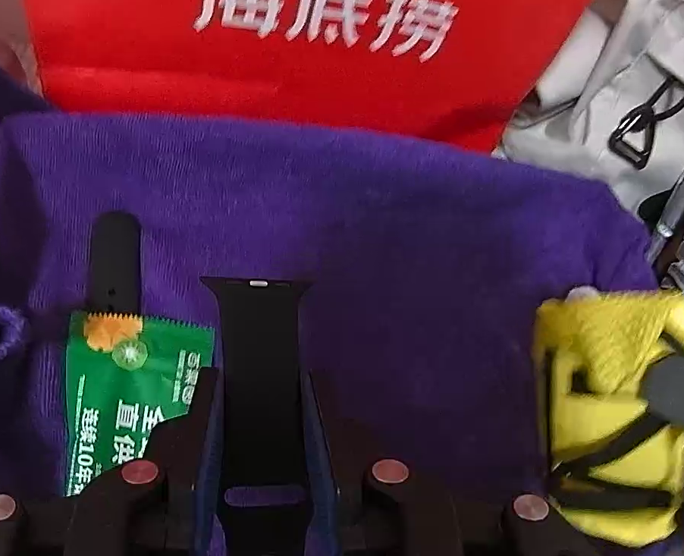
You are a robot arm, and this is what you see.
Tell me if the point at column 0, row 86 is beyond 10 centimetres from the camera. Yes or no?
yes
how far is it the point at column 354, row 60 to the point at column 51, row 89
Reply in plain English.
roughly 12.6 centimetres
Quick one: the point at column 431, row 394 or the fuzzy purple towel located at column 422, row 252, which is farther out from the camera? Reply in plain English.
It's the fuzzy purple towel located at column 422, row 252.
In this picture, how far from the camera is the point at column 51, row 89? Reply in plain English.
It's roughly 15.4 centimetres from the lens.
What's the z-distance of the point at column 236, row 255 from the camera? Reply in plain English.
About 18.7 centimetres.
